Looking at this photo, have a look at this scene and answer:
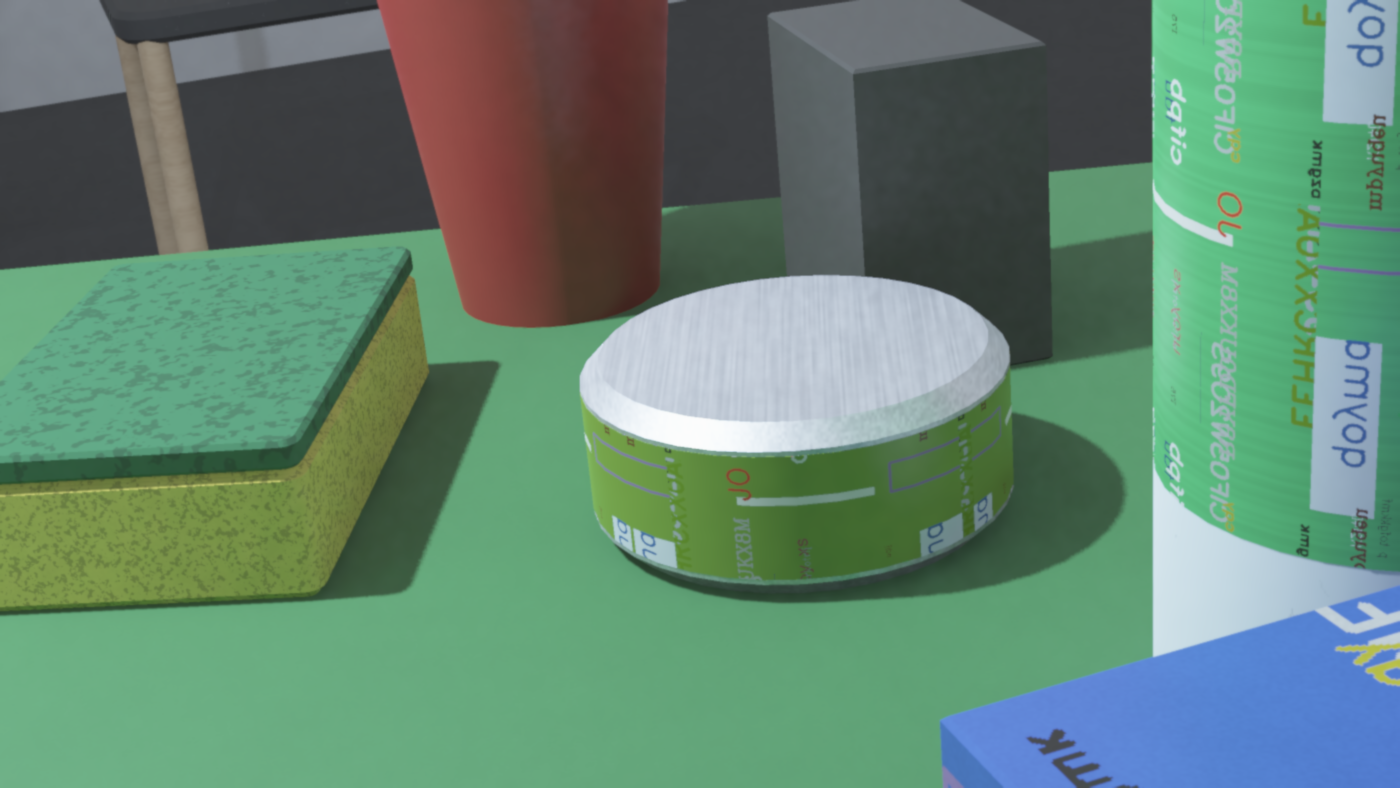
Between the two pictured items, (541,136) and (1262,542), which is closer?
(1262,542)

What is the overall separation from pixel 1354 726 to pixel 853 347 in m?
0.174

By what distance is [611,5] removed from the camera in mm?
483

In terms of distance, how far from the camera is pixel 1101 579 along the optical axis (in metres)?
0.370

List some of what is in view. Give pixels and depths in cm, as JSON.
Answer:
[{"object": "sponge", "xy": [205, 428], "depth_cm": 38.6}, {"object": "can", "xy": [799, 432], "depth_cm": 36.1}]

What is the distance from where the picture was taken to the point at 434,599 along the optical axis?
38.6 cm

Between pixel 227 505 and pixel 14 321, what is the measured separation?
0.207 m

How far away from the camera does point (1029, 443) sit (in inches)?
16.82

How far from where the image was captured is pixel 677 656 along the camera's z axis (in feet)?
1.175

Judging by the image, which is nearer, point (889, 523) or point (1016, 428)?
point (889, 523)

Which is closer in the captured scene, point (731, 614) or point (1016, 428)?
point (731, 614)

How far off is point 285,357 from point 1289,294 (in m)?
0.219

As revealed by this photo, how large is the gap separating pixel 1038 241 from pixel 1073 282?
0.061 m

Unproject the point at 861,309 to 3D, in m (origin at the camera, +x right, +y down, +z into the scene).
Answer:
(0.033, -0.017, 0.411)

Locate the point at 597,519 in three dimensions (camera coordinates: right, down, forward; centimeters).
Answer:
(-2.1, 2.6, 41.2)

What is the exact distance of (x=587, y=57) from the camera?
0.485m

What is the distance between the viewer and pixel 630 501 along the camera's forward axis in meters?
0.381

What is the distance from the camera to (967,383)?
1.229 feet
